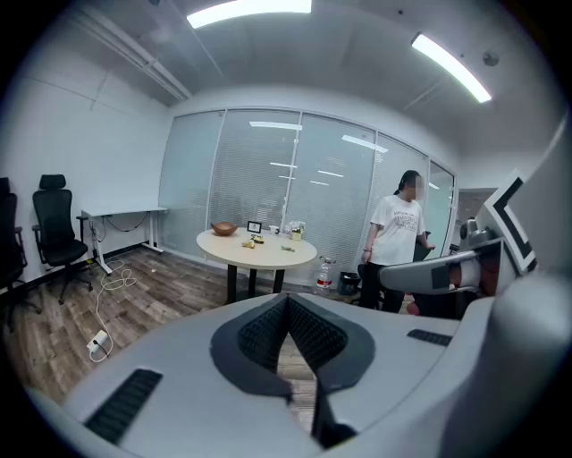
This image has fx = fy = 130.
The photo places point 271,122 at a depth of 1.5 m.
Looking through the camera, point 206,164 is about 1.7 m away.
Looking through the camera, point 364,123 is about 1.5 m away.
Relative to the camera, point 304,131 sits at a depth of 1.5 m.
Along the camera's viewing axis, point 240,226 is 1.8 m out.
